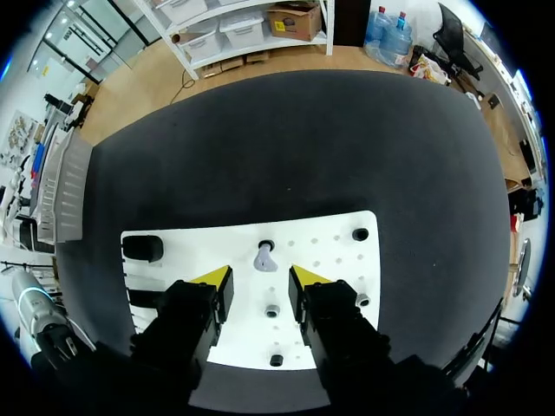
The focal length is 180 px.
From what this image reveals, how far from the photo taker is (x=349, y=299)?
0.240ft

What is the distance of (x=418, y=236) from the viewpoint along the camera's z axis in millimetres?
131

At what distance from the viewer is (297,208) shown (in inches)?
6.31

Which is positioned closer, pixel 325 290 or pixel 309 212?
pixel 325 290

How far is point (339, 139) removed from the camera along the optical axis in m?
0.163

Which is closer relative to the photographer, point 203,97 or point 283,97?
point 283,97

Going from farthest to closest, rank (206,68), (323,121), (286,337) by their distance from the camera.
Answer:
(206,68)
(323,121)
(286,337)

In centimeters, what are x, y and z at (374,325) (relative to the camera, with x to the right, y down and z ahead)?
(10.1, 11.6, 12.0)

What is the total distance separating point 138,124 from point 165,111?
63 millimetres

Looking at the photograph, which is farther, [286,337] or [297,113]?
[297,113]

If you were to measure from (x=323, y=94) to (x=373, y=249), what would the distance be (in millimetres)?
171

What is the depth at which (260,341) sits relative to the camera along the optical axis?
0.453ft

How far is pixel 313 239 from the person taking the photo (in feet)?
0.480

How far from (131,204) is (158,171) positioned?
65 mm

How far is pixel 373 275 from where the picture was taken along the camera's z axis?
130 millimetres

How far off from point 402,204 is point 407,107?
12.9cm

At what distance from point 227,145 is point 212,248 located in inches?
4.20

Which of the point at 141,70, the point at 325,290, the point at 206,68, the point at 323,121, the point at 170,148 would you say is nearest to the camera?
the point at 325,290

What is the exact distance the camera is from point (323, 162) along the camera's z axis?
0.163 m

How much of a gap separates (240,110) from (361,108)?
0.137 metres

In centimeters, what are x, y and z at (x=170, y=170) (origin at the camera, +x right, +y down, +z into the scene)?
(-11.5, -3.8, 19.6)

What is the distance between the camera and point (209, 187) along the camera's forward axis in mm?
181

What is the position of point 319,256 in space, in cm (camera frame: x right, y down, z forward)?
(4.4, 4.5, 14.3)
